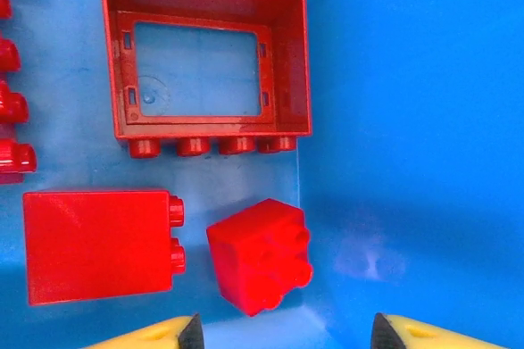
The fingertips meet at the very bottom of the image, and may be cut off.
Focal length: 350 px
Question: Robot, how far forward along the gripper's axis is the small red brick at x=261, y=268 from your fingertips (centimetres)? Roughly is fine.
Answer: 4 centimetres

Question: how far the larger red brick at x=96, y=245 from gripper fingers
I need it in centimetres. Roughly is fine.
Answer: 6 centimetres

